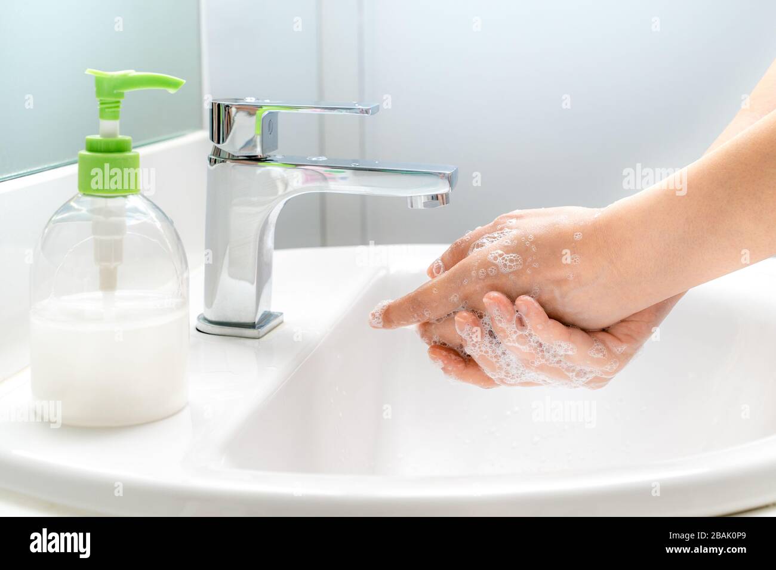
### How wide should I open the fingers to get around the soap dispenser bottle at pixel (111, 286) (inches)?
2.9

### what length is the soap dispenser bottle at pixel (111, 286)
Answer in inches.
6.7

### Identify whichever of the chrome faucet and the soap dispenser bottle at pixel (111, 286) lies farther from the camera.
chrome faucet

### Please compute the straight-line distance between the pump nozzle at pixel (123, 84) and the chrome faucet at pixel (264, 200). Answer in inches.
6.0

